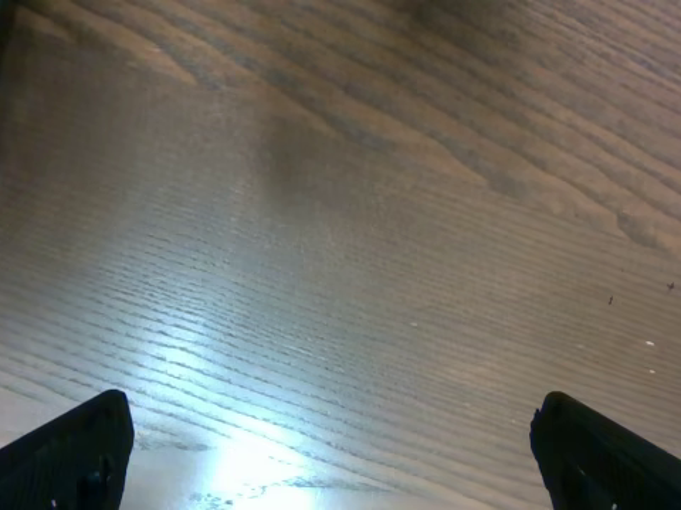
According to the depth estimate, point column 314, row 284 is 24.7 cm from the camera.
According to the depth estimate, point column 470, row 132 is 24.8 cm from the camera.
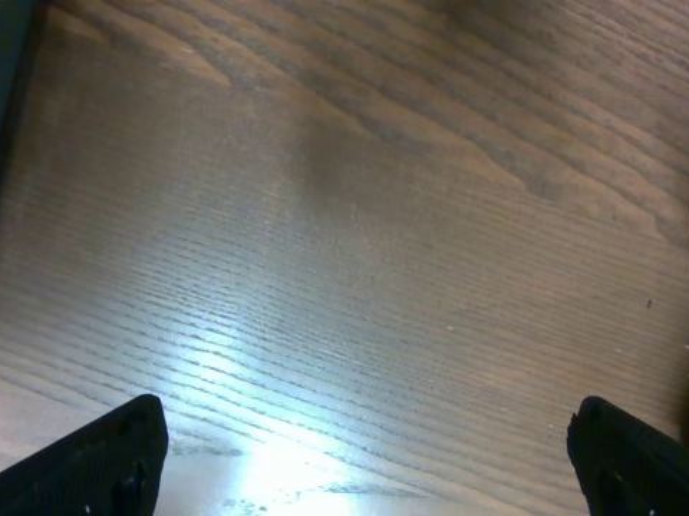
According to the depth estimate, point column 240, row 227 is 24.0 cm from the camera.
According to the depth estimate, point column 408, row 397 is 25.7 cm from the camera.
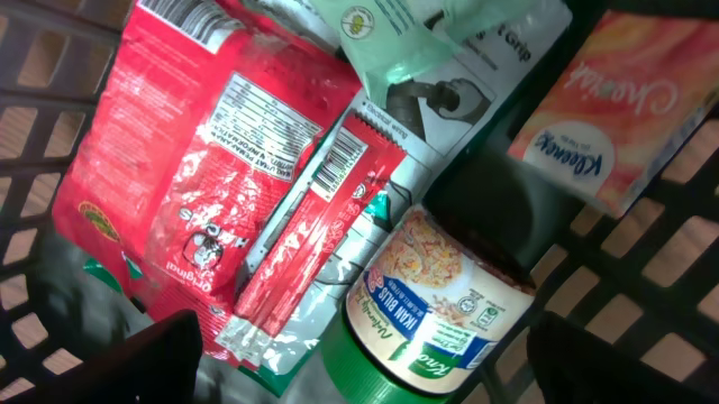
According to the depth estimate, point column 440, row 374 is 14.6 cm from the camera.
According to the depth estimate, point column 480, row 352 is 14.6 cm from the camera.
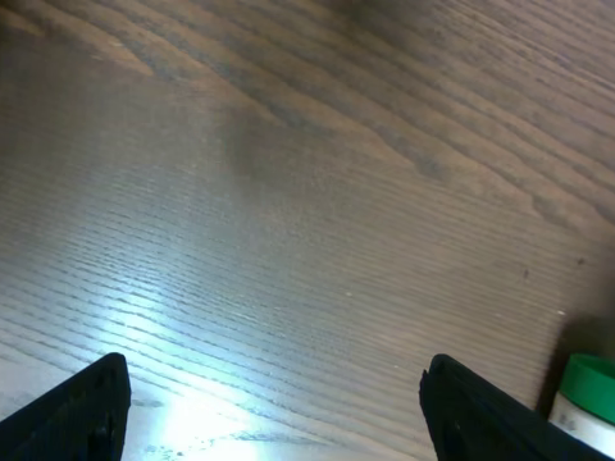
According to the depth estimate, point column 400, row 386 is 27.3 cm from the camera.
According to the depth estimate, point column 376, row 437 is 27.5 cm from the camera.
